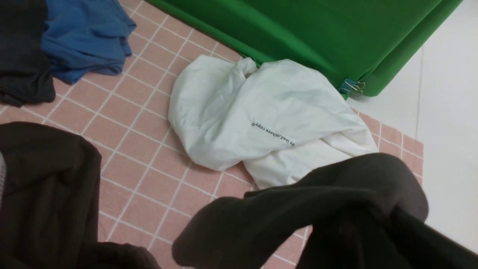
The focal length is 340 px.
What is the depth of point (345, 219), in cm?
10.1
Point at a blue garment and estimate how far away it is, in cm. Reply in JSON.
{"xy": [90, 26], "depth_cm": 47.4}
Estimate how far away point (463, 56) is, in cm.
82.0
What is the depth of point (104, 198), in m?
0.425
